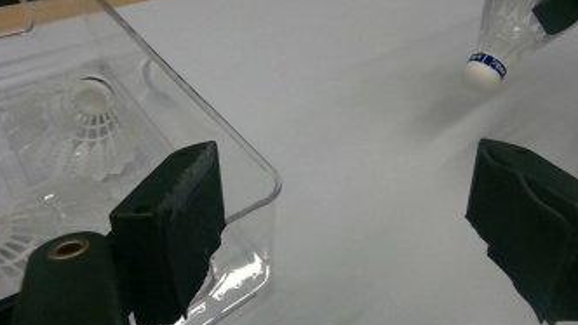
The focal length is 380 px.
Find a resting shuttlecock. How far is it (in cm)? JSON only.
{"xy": [0, 230], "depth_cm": 19.7}
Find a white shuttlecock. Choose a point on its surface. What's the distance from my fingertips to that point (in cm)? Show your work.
Where the fingertips would meet: pixel (354, 202), depth: about 11.2 cm
White shuttlecock: pixel (67, 124), depth: about 25.3 cm
Ahead = object depth - fingertip depth = 25.3 - 11.2 = 14.1 cm
Right of the fingertips: about -18.1 cm
Down from the fingertips: about -4.4 cm
Total distance = sqrt(ahead^2 + right^2 + down^2) = sqrt(14.1^2 + (-18.1)^2 + (-4.4)^2) = 23.4 cm
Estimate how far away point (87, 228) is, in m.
0.209
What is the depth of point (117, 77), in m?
0.301
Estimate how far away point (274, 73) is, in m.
0.333
